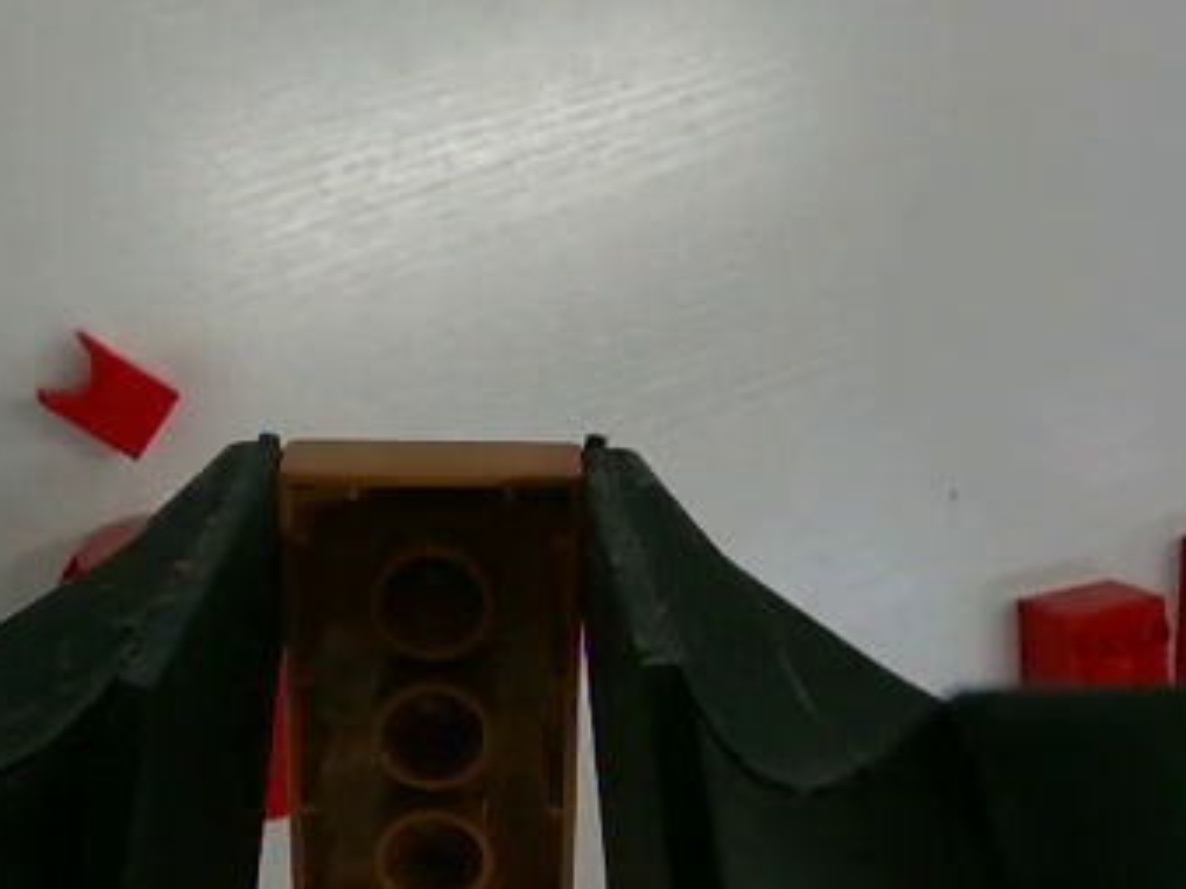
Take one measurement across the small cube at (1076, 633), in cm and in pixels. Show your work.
Physical size ≈ 3.6 cm
Edges: (1019, 633), (1166, 633)
Size in the image = 1166 − 1019 = 147 px
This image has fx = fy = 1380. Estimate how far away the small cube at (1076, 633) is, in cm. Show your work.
Depth = focal length × physical size ÷ size in the image = 1380 × 3.6 ÷ 147 = 33.8 cm
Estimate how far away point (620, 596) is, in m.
0.102
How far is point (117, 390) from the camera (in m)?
0.272
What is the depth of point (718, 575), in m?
0.103
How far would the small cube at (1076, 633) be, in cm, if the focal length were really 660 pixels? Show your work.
Depth = focal length × physical size ÷ size in the image = 660 × 3.6 ÷ 147 = 16.2 cm
